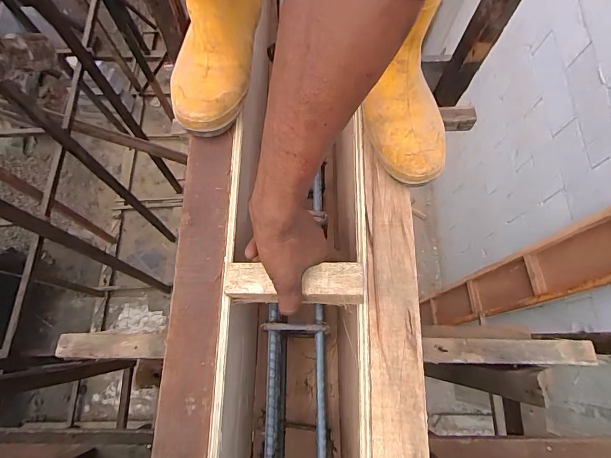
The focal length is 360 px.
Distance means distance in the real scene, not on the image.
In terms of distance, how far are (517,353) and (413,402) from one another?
0.419 m

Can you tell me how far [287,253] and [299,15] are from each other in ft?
0.633

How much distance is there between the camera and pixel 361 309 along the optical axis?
41.3cm

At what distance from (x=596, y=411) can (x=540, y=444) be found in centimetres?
138.4

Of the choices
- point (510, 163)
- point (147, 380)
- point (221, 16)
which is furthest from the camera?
point (510, 163)

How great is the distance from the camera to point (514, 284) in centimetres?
202.2

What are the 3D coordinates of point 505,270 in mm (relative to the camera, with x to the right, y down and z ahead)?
(1194, 246, 2137)

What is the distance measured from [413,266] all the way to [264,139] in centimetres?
24.9

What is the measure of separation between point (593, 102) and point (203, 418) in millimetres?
2132

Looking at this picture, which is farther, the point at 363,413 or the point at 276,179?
the point at 363,413

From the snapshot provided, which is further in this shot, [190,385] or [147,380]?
[147,380]

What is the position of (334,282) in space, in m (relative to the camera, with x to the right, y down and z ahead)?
(0.030, 0.056, 0.374)

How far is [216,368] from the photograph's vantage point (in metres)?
0.385

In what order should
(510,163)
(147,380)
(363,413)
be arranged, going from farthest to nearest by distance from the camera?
(510,163)
(147,380)
(363,413)

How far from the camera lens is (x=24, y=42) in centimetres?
31.3

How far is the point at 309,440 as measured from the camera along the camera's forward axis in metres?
0.612

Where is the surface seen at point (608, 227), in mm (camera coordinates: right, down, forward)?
(1298, -9, 1531)

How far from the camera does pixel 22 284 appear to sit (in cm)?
178.2

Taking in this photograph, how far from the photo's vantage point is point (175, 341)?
0.393 metres

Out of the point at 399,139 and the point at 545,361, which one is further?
the point at 545,361

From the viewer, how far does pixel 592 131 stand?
5.561 feet

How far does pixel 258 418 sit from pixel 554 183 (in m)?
2.059

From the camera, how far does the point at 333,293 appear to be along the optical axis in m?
0.370
